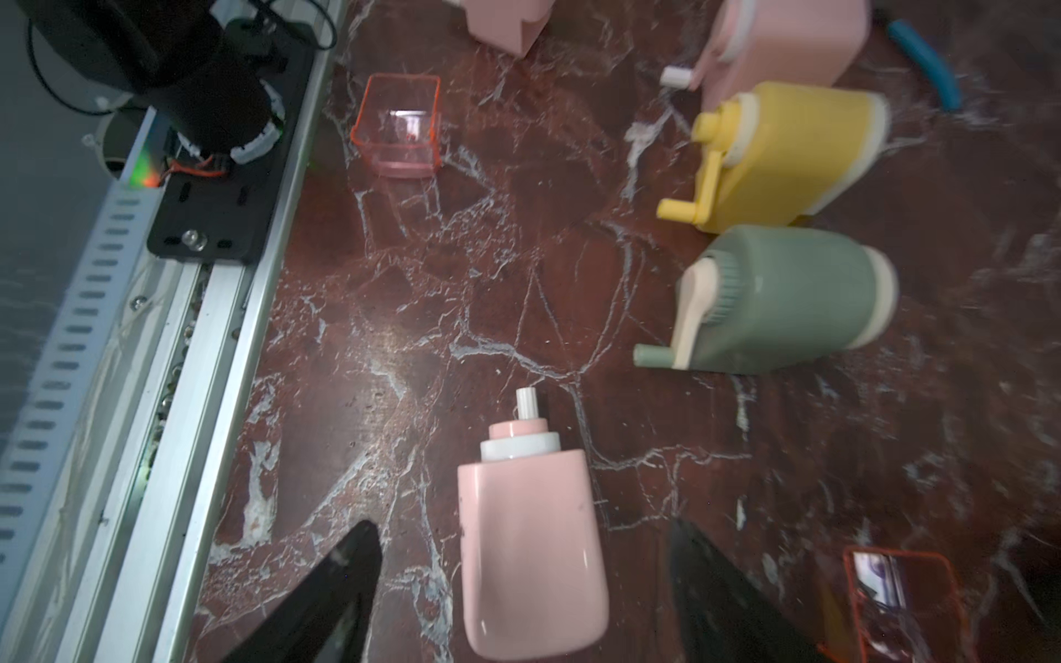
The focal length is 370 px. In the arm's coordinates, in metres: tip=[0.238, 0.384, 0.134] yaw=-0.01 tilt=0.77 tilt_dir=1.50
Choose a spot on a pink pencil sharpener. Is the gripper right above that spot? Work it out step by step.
Pink pencil sharpener: pixel (530, 545)
Where the gripper would land: (516, 510)
Error right in the picture ≈ 0.005 m
Error up in the picture ≈ -0.011 m
Picture right, in the arm's axes = (cos(yaw), sin(yaw)) = (cos(-0.01), sin(-0.01)) = (1.000, -0.010)
Picture up, in the arm's axes = (-sin(yaw), cos(yaw)) = (0.010, 1.000)
Move = error right × picture right + error up × picture up = 0.005 × (1.000, -0.010) + (-0.011) × (0.010, 1.000) = (0.005, -0.011) m
Goal = tip + move = (0.238, 0.384) + (0.005, -0.011) = (0.243, 0.373) m
Distance to move = √(0.005² + (-0.011)²) = 0.012 m
Lined up (within 0.02 m)? 0.012 < 0.02, so yes
